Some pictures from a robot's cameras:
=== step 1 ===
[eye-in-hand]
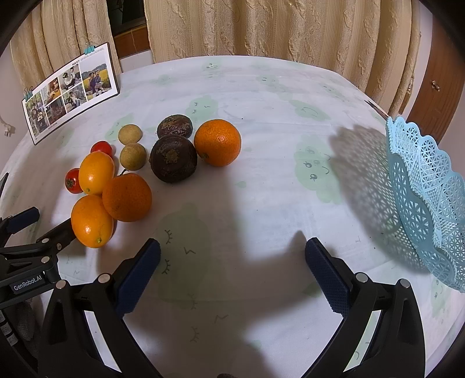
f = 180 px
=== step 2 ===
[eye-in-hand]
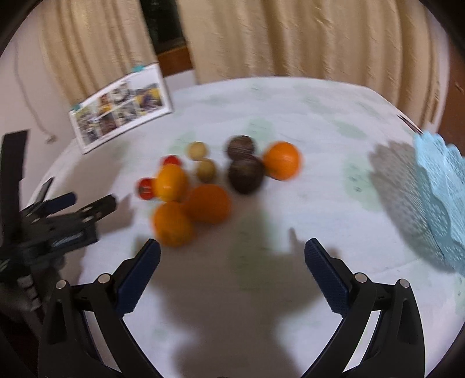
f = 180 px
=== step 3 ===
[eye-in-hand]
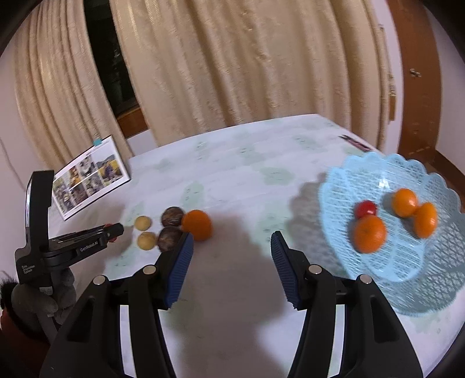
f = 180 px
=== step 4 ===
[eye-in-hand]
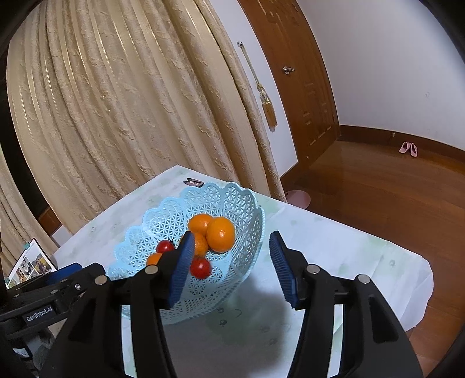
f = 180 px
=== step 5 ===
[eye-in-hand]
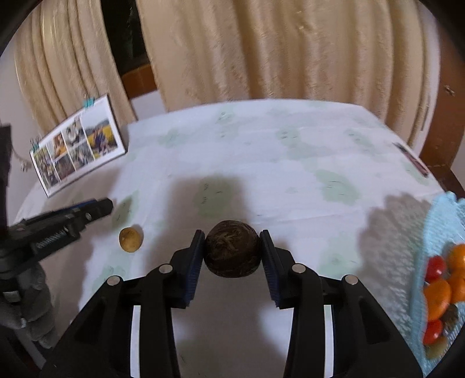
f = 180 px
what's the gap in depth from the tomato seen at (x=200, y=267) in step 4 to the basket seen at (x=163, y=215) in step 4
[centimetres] 9.6
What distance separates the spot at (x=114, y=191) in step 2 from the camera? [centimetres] 22.9
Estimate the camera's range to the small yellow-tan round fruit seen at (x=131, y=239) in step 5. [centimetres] 16.1
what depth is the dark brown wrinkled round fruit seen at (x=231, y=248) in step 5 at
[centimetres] 10.3
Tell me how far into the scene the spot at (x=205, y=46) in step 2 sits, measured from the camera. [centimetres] 50.4
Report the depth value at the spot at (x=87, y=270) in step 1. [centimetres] 9.7
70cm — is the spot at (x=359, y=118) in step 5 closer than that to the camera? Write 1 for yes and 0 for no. 1
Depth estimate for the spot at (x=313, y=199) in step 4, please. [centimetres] 129.6
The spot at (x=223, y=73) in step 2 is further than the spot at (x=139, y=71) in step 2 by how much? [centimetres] 28.2
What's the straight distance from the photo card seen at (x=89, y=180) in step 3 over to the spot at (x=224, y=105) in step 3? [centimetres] 56.4
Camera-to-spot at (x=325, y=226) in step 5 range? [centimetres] 15.5
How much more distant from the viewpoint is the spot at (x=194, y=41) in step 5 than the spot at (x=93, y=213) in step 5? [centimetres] 27.6
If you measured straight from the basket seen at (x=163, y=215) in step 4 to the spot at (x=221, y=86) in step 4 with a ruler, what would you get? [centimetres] 76.8
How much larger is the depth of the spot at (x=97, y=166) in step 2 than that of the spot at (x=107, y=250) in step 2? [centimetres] 14.1
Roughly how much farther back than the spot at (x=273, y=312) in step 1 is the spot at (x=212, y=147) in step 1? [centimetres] 4.8
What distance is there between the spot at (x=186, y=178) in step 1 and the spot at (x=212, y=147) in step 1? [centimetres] 3.5
